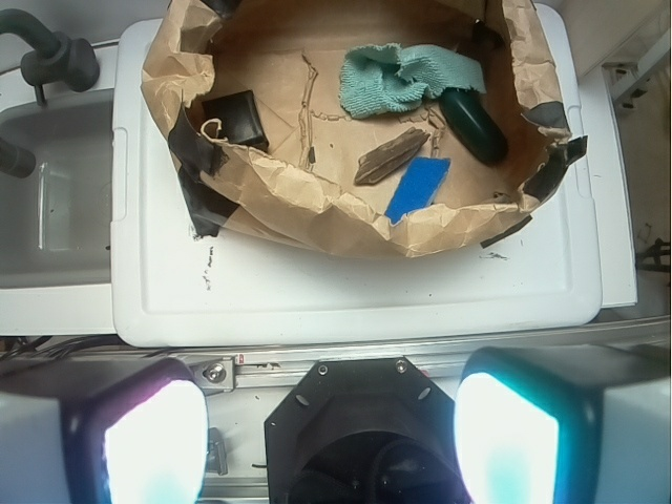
Question: camera to the grey sink near [53, 201] distance pls
(in inches)
Answer: 12 inches

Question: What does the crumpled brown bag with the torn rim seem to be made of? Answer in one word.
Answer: Paper

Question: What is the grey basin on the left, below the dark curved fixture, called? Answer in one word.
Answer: Sink

Question: What is the distance between the camera and the point at [407, 284]? (in inches)
Answer: 11 inches

Question: Please compute the straight-line distance between the spot near [404, 79] and the point at [215, 477]. (in inches)
Answer: 14 inches

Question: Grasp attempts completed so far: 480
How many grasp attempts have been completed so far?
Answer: So far, 480 grasp attempts have been completed.

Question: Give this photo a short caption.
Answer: Assorted items in an open brown bag

Question: Estimate, in the real 3D scene, the distance from the white lid near [347, 295] to the grey sink near [53, 201]. (in inches)
Answer: 11 inches

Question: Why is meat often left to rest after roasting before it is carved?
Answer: Resting helps the meat keep more of its juices when it is cut.

